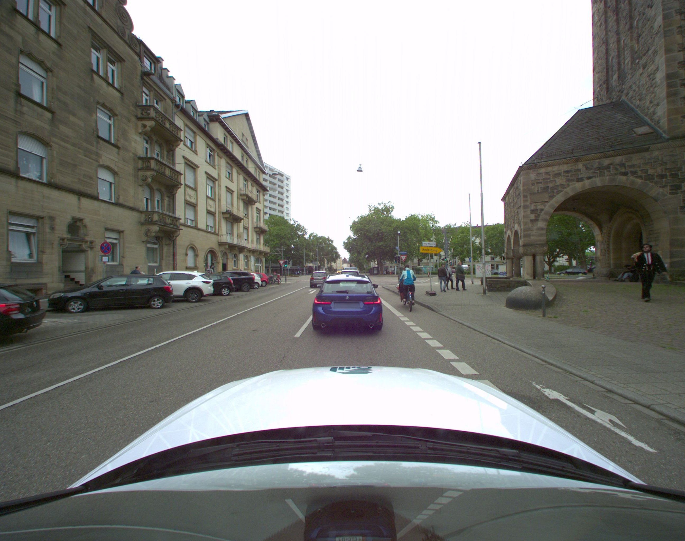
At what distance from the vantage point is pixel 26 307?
6041 mm

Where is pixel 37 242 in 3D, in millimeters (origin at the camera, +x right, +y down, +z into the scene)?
(-14590, -1249, 12080)

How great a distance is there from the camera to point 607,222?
16.3m

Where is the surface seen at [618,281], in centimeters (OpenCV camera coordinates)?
(1467, 65, 1387)

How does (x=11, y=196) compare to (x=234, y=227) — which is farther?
(x=234, y=227)

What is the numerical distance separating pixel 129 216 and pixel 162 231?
10.0 feet

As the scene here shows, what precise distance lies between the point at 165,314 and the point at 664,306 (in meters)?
17.1

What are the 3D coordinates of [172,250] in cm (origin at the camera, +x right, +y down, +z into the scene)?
(-1427, -150, 2096)

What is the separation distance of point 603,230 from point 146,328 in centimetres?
2489

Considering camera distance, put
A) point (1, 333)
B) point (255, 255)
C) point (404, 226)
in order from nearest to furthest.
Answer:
point (1, 333) < point (255, 255) < point (404, 226)

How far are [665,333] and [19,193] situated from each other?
22189mm

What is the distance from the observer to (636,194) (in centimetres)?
1231

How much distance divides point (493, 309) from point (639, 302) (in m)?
4.38

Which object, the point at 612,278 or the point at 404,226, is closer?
the point at 612,278

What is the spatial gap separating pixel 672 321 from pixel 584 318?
1554 millimetres

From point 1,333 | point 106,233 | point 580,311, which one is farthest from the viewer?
point 106,233

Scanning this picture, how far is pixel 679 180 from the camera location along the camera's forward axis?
1129 centimetres

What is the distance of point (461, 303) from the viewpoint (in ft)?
34.1

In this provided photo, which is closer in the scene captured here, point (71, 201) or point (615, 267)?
point (71, 201)

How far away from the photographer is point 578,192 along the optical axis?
13148mm

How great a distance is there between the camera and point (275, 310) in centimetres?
1047

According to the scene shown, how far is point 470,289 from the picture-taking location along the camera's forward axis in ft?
53.8

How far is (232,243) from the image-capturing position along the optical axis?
105ft
